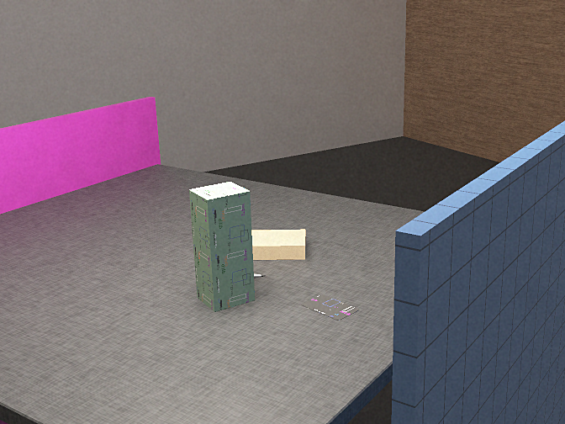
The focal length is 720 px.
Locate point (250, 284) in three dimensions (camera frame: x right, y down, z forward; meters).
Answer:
(-0.053, 0.123, 1.223)

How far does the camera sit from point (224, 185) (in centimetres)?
120.5

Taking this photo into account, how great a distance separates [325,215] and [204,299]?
495 mm

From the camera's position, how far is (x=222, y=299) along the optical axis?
1200mm

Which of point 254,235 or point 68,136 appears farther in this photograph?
point 68,136

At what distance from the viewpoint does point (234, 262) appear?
1193 mm

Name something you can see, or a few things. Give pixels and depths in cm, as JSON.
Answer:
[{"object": "box", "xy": [223, 245], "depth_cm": 117.3}, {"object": "card", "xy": [330, 307], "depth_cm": 120.0}]

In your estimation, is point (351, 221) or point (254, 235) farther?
point (351, 221)

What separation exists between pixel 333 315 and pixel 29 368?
0.47 meters

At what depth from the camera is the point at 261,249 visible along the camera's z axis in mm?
1397

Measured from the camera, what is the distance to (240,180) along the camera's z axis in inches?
76.11

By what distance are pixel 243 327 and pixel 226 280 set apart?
9.1 centimetres

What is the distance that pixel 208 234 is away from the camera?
1159 millimetres

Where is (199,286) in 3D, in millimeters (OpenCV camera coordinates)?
(-140, 126, 1233)

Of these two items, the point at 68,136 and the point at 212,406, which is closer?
the point at 212,406

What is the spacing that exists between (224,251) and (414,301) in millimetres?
675

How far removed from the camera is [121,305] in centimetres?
123.5

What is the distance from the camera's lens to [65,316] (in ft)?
3.95
